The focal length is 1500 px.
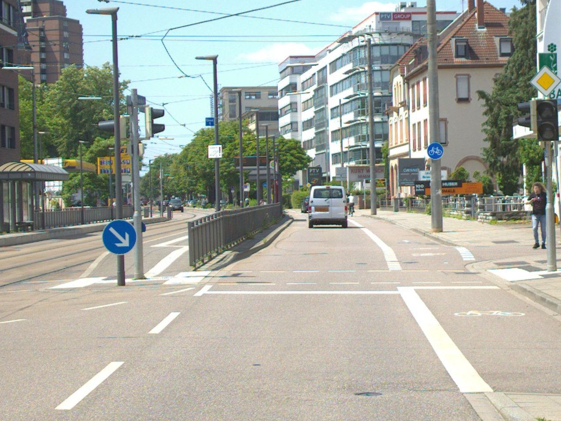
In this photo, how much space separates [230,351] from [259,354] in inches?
19.8

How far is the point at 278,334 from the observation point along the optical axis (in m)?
17.0

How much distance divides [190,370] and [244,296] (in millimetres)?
9916

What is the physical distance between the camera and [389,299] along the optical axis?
74.9 ft

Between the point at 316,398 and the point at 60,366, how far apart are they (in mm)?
3299

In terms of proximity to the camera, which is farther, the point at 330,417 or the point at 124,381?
the point at 124,381

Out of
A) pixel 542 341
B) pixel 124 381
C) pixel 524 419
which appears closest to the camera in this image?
pixel 524 419

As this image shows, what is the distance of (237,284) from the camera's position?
2659 cm

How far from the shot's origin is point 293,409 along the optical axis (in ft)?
35.6

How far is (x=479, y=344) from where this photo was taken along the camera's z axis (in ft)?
52.1

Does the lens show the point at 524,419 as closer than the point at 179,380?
Yes

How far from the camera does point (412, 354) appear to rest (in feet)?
48.7

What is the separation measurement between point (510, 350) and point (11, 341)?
17.8ft

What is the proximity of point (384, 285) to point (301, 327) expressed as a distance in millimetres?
8317

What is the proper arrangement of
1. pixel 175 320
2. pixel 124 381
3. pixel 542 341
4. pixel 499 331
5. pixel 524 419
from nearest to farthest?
pixel 524 419 < pixel 124 381 < pixel 542 341 < pixel 499 331 < pixel 175 320

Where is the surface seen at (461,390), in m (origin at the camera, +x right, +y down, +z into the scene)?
(1.45, 1.43, 11.95)

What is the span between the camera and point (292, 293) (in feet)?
79.1

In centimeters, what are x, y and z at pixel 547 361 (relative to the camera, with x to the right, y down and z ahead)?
(256, 144, 1427)

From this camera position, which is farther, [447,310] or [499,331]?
[447,310]

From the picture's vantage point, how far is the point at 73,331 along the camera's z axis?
17.6 m

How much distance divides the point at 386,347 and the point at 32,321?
6021 millimetres

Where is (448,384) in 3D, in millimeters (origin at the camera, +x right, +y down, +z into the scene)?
(1397, 1437, 12404)

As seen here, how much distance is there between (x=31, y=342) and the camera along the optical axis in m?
16.2
